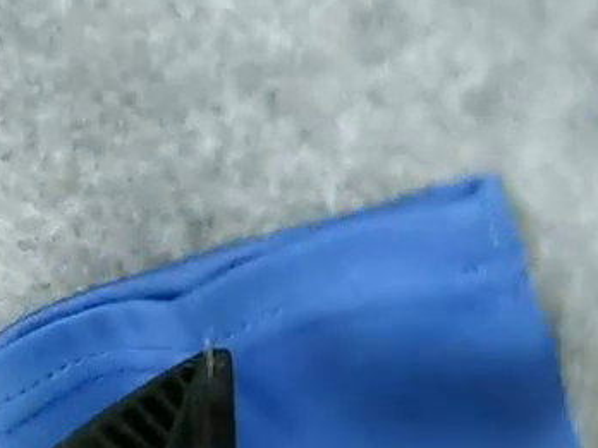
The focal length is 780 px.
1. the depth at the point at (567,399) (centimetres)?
15.1
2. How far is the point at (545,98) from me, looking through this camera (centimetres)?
12.2
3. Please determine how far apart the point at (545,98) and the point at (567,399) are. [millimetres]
61
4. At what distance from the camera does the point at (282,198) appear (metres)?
0.138
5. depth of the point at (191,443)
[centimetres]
11.7
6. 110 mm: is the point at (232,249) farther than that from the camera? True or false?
True
